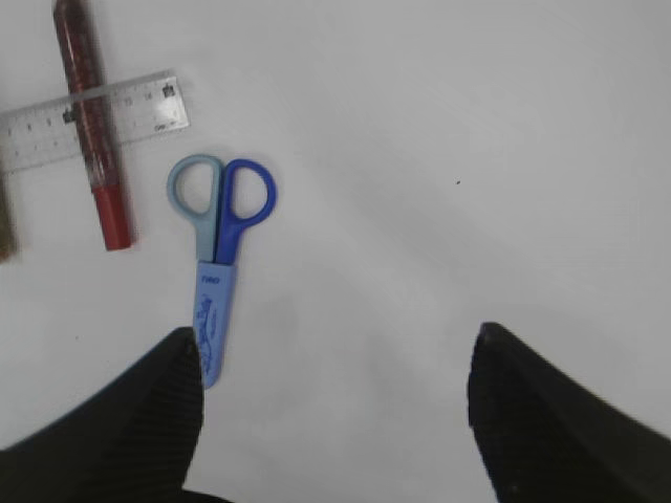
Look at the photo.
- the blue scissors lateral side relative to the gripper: left
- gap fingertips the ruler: 22 cm
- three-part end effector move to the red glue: 11 cm left, 2 cm up and 15 cm forward
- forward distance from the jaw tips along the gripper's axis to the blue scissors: 14 cm
